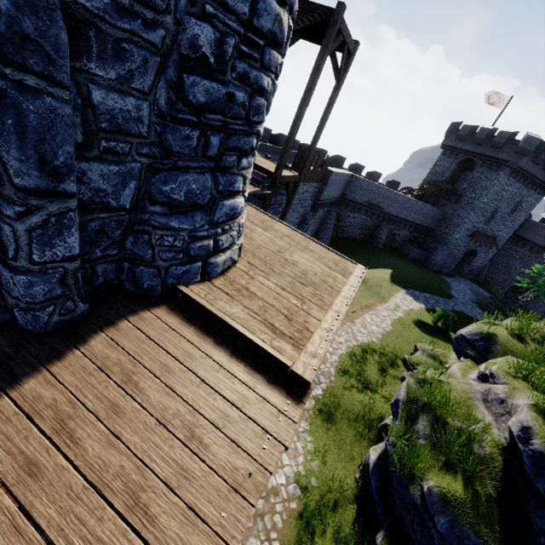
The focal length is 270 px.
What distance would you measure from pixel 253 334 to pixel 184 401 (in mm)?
1270

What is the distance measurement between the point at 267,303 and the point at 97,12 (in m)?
3.69

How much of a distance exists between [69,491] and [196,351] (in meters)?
1.61

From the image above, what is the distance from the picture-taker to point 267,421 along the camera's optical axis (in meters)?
2.92

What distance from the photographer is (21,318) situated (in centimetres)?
271

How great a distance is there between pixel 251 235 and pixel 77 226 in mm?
4284

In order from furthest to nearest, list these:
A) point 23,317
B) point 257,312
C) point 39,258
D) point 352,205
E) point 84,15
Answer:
point 352,205 → point 257,312 → point 23,317 → point 39,258 → point 84,15

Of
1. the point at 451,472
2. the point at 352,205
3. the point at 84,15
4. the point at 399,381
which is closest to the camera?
the point at 84,15

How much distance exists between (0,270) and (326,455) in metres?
9.71

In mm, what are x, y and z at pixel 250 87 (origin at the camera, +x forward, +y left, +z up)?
(3613, 288, 2456)

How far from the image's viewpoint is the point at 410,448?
255 inches

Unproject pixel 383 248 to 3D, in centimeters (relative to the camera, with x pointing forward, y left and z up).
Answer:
(3534, -1441, 315)

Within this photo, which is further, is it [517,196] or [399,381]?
[517,196]

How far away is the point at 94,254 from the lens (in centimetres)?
318

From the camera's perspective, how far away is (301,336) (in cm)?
410

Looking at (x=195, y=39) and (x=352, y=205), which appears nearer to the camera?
(x=195, y=39)

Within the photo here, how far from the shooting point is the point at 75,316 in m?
3.04

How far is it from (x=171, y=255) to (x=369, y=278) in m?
24.3

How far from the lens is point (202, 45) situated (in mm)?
2801

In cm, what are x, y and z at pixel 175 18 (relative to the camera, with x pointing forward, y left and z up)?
(257, 91, 240)

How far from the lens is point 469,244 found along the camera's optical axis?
3641 centimetres

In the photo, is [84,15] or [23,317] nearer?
[84,15]

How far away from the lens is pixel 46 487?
6.21 ft
